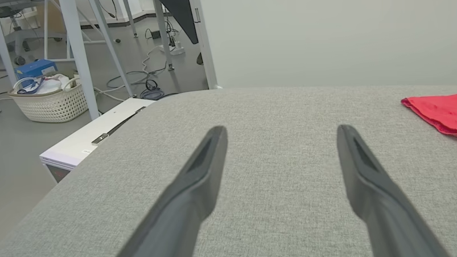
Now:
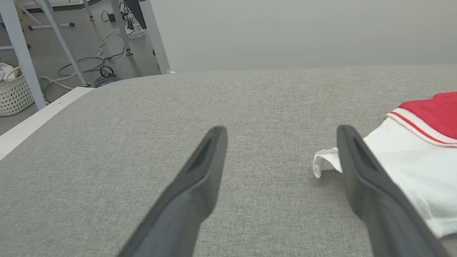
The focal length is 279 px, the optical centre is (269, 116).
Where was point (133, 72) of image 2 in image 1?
[174, 86]
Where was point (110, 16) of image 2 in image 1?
[153, 33]
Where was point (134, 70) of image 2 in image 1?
[174, 85]
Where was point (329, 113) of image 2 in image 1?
[383, 128]
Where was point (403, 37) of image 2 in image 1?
[444, 58]
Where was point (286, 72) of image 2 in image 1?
[336, 89]
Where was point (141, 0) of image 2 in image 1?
[197, 21]
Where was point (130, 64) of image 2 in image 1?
[171, 78]
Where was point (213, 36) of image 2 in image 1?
[259, 55]
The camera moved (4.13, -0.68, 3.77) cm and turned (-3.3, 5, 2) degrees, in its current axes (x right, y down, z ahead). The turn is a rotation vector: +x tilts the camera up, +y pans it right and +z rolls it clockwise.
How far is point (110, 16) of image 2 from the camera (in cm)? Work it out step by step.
Same point in image 1: (153, 33)
Lens distortion: small
With the camera's turn undone = (153, 33) rotated by (3.3, -5, -2) degrees = (117, 16)
Disparity in x = 117 - 110 = 7 px, too small to triangulate
Estimated depth ≈ 224.4 cm
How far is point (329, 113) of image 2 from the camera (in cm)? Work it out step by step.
Same point in image 1: (383, 128)
Lens distortion: small
With the camera's turn undone = (383, 128) rotated by (3.3, -5, -2) degrees = (356, 108)
Disparity in x = 356 - 329 = 27 px
Pixels from centre = 356 - 269 = 87 px
Depth = (focal length * move right - pixels from centre * move ahead) / disparity = (279 * 4.13 - 87 * 3.77) / 27 = (1152.27 - 327.99) / 27 = 824.28 / 27 = 30.5 cm
